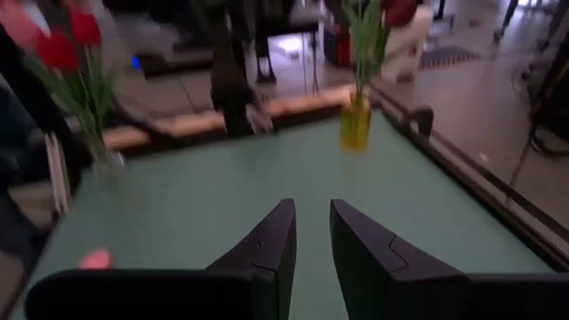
Question: Determine whether pixel 540,42 is positioned farther from the camera than pixel 466,227. True or false?
Answer: True

Question: does pixel 313,153 sit closer to the lens than pixel 465,245 does
True or false?
Answer: False

Question: nearer the camera? pixel 503,160 or pixel 342,72
Answer: Pixel 503,160

Question: How far do you reckon pixel 466,227 is from pixel 540,42?
Answer: 424.1 cm

Question: how far away is pixel 293,142 from the camera in this shot
Answer: 67.4 cm

